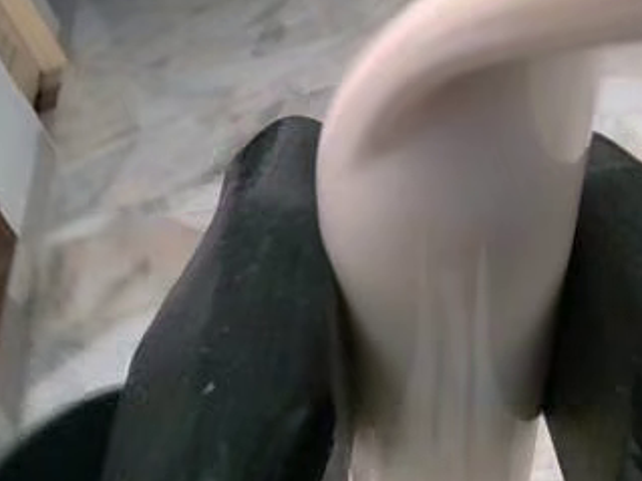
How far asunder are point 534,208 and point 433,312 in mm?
12

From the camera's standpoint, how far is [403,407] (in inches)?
3.09

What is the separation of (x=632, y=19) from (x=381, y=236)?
0.081 feet

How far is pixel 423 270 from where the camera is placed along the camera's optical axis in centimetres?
6.4

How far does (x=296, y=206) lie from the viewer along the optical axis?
70 millimetres

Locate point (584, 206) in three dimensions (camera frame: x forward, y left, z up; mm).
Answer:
(75, -25, 3)

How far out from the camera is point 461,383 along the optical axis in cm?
7.5

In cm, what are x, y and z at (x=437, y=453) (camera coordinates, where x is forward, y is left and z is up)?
(8.5, -1.2, -2.2)

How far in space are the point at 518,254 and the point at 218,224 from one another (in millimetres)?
26

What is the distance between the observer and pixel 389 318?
6.9cm

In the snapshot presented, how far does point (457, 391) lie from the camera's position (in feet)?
0.249

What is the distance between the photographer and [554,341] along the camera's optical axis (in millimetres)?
78

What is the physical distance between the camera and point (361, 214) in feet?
0.204

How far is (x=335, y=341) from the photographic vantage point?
64 millimetres

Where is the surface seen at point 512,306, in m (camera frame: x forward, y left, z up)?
(0.068, -0.016, -0.005)

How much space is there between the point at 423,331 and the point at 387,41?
25 millimetres
